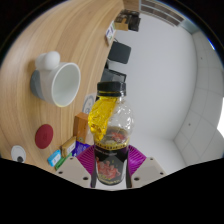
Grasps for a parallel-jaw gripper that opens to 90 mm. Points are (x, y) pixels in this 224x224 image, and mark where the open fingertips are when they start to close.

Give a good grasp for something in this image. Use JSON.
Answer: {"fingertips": [[50, 152], [50, 168]]}

